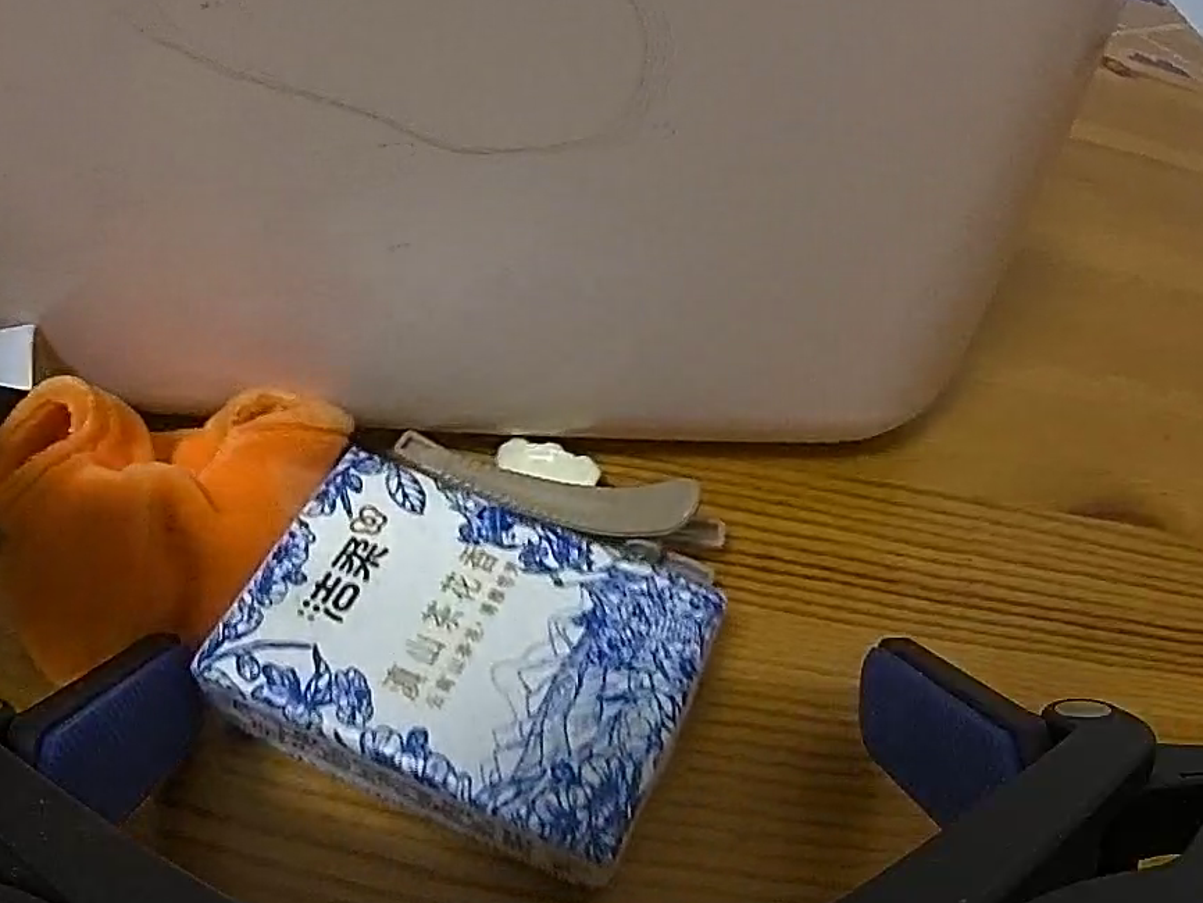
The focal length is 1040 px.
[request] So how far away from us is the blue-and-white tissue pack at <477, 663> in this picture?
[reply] Estimated at 14.1 cm.
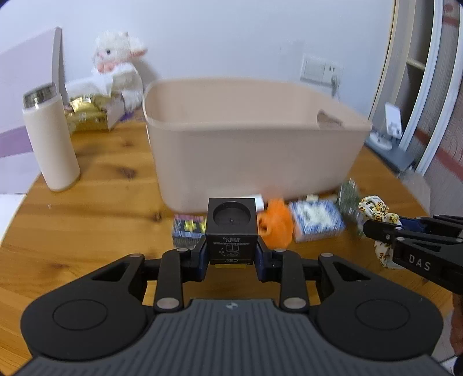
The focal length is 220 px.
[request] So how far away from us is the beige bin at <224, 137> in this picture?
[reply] Estimated at 18.3 cm.
